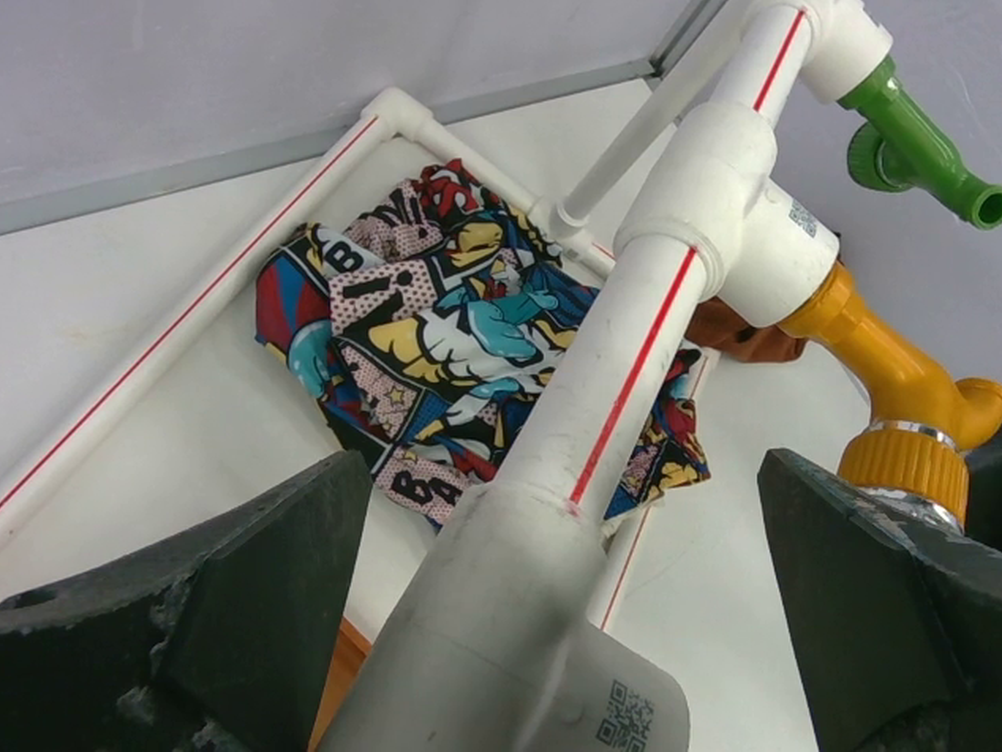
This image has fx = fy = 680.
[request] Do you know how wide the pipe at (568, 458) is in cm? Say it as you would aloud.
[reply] Two centimetres.
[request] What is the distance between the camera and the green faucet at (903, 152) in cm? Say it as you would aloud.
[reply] Thirty-two centimetres.
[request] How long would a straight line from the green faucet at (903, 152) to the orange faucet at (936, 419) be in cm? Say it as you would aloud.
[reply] Sixteen centimetres.
